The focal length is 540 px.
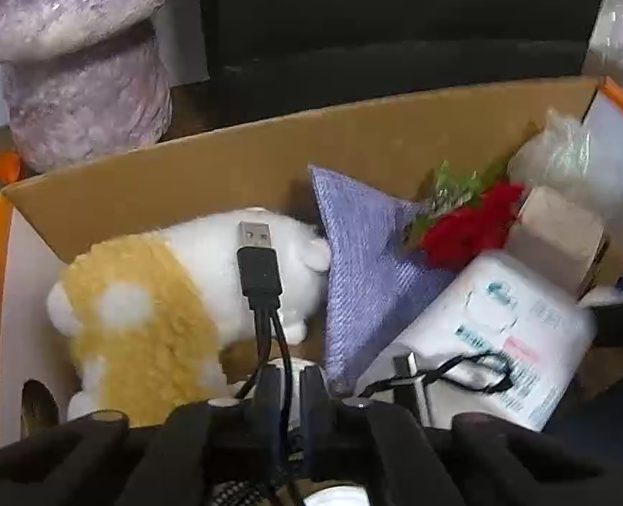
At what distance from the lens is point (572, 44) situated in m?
0.322

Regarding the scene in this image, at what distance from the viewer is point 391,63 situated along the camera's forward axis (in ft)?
1.008

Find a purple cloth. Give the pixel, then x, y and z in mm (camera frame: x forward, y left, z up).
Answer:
[371, 268], at (223, -25, -7)

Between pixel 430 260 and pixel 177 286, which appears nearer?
pixel 177 286

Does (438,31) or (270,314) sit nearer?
(270,314)

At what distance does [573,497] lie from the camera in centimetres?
6.3

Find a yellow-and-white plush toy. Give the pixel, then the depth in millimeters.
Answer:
(149, 319), 179 millimeters

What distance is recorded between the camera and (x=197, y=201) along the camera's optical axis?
239 millimetres

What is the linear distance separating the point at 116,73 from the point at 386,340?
0.202 m

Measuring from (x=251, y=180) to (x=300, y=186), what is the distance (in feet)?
0.081

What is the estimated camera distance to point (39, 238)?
0.217 meters

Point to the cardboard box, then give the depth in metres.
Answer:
(226, 140), 0.226 metres

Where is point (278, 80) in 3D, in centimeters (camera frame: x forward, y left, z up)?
(29.5, 1.8, 9.8)

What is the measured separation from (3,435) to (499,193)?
0.216m

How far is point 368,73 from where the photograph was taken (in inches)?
12.13

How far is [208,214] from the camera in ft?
0.735

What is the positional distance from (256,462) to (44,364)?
129mm

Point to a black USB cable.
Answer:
(259, 268)

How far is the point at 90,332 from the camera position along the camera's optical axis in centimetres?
17.4

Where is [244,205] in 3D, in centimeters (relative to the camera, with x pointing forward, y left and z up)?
(24.9, 3.1, 2.2)

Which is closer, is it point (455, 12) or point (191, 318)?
point (191, 318)
